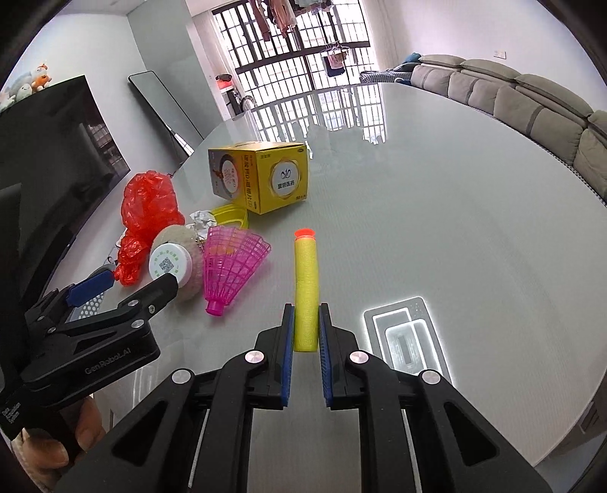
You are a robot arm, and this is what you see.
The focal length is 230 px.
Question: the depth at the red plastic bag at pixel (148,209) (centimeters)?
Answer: 23.2

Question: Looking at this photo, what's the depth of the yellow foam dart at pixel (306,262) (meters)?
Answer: 0.129

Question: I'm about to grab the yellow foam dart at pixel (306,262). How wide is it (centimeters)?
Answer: 1.3

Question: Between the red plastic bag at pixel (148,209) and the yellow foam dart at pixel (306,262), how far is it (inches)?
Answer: 8.9

